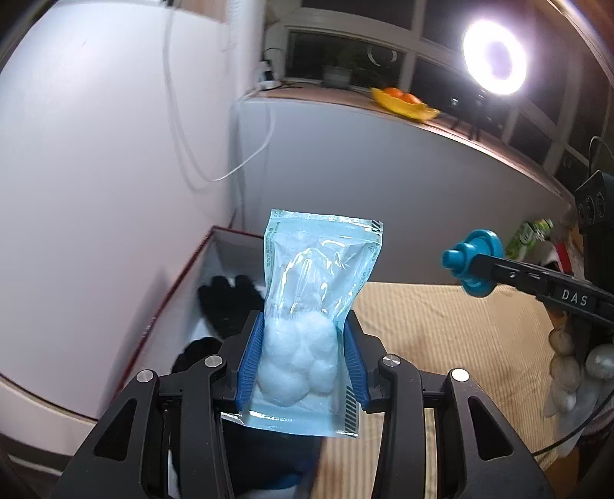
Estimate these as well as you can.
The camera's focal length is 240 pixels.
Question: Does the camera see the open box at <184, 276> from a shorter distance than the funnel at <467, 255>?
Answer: no

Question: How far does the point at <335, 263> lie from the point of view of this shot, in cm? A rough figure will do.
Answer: 13 cm

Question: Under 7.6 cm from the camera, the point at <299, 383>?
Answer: no

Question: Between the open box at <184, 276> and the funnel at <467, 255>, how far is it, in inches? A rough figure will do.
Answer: 11 in

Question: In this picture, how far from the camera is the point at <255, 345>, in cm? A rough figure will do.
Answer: 10 cm

